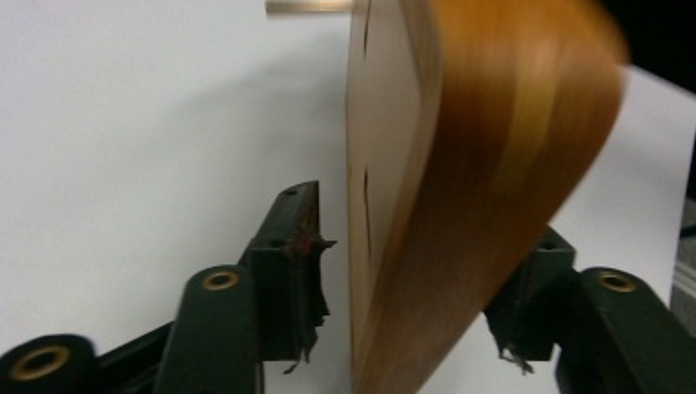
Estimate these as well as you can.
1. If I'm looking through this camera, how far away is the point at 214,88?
It's 22.0 cm away.
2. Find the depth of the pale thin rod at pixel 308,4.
It's roughly 25.0 cm from the lens.
